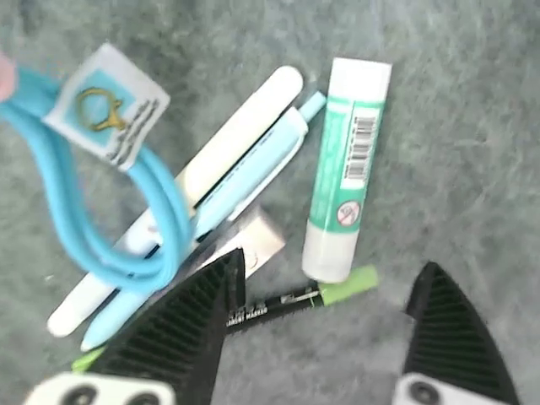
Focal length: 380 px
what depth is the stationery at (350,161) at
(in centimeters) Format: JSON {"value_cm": 13.9}
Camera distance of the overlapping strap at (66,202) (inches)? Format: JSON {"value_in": 5.1}
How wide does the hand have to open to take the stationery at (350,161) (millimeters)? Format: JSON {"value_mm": 20}
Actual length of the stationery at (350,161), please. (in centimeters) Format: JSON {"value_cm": 8.5}
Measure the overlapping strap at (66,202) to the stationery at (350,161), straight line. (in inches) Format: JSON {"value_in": 3.9}
